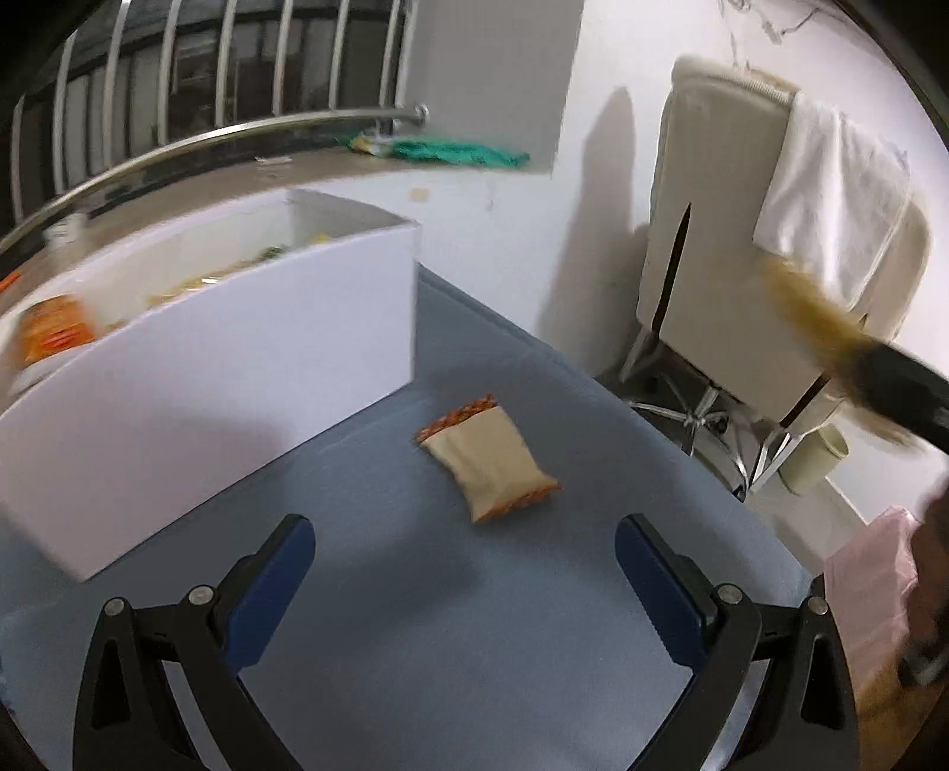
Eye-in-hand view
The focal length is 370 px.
> The small beige snack packet located at 490,460: how wide?
approx. 4.8 cm
> How do the beige office chair located at 742,267 and the white box located at 238,333 compare, which is closer to the camera?
the white box
> The small beige snack packet located at 490,460 and the blue table located at 451,641: which one is nearer to the camera?
the blue table
